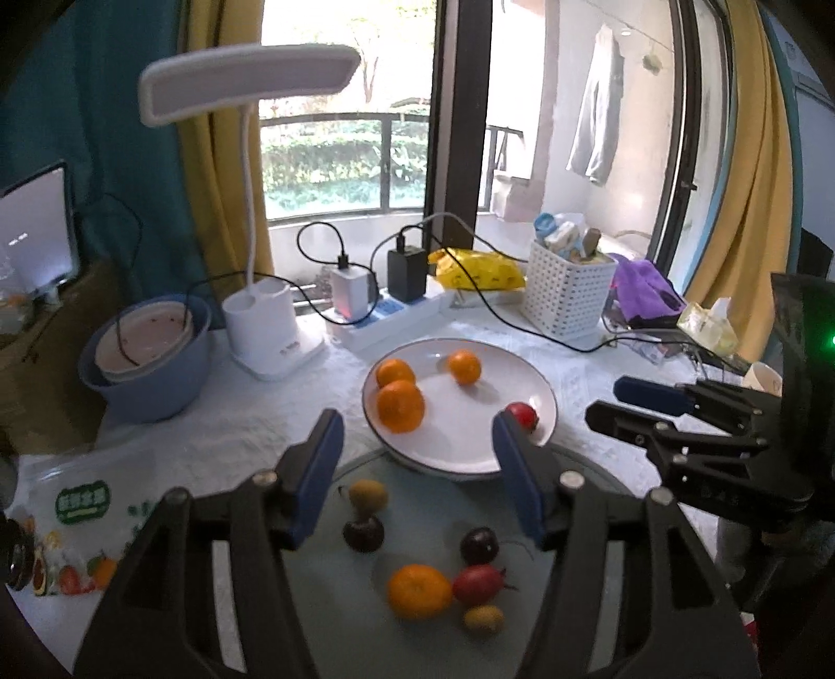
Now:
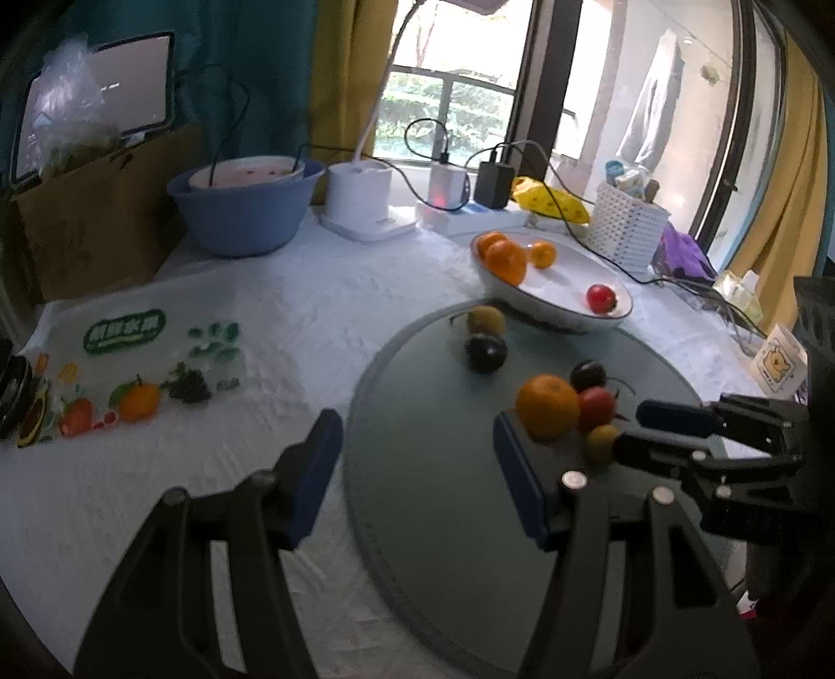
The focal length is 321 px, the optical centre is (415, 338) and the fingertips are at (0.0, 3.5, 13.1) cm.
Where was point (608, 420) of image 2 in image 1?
[490, 599]
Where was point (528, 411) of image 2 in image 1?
[395, 606]
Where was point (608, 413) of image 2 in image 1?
[490, 593]
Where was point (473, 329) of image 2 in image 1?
[356, 504]
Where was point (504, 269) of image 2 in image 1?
[395, 420]
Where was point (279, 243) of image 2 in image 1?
[188, 401]
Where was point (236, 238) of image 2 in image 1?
[147, 412]
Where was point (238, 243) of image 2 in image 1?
[151, 414]
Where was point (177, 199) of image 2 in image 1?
[87, 386]
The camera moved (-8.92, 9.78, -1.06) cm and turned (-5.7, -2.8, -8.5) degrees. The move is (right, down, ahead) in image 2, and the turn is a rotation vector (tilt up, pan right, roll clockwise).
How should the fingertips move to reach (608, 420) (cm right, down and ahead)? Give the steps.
Same point in image 1: (490, 599)
Lens distortion: too large to triangulate
Depth by eye ≈ 16.4 cm
Right of the camera ≈ 11.7 cm
Down from the camera ≈ 5.0 cm
From the fingertips = (right, down, depth) − fingertips = (11.7, 5.0, 16.4) − (0.0, 3.5, 13.1) = (11.7, 1.5, 3.3) cm
Would the fingertips close on that exact spot? no
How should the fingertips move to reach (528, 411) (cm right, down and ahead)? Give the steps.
Same point in image 1: (395, 606)
Lens distortion: too large to triangulate
Depth by eye ≈ 16.5 cm
Right of the camera ≈ 6.2 cm
Down from the camera ≈ 4.0 cm
From the fingertips = (right, down, depth) − fingertips = (6.2, 4.0, 16.5) − (0.0, 3.5, 13.1) = (6.2, 0.5, 3.4) cm
Would the fingertips close on that exact spot? no
